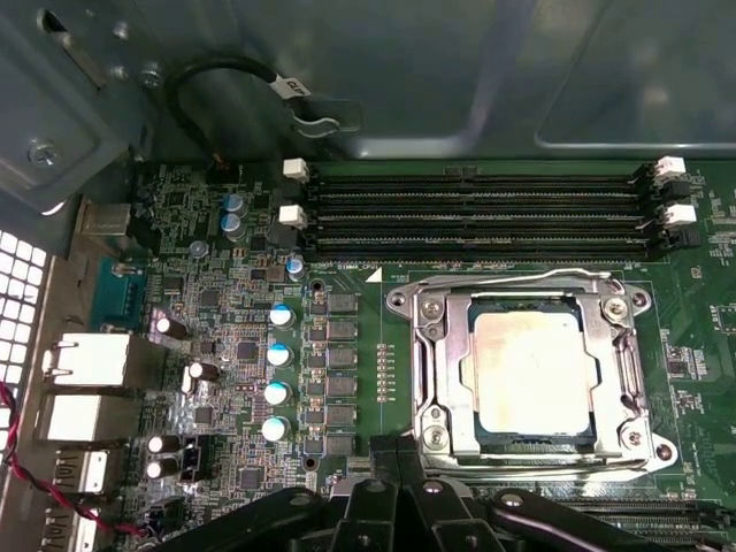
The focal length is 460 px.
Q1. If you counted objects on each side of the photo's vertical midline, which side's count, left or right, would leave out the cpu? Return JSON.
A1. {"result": "left"}

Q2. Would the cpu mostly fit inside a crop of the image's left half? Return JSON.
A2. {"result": "no"}

